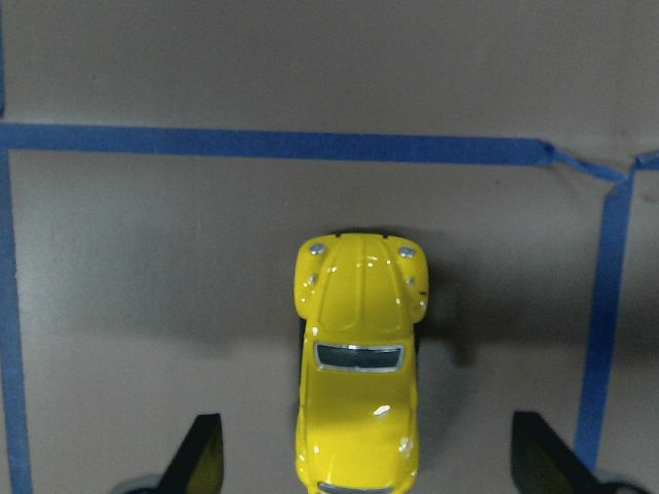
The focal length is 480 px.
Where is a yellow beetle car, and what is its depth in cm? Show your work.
Pixel: (357, 361)
Edges: (301, 363), (415, 363)
Size in the image = 415 - 301 = 114 px
Real size ~ 3.9 cm
Depth = focal length * real size / size in the image = 480 * 3.9 / 114 = 16.4 cm
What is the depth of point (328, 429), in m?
0.163
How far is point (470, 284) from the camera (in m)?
0.189
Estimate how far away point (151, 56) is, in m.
0.181
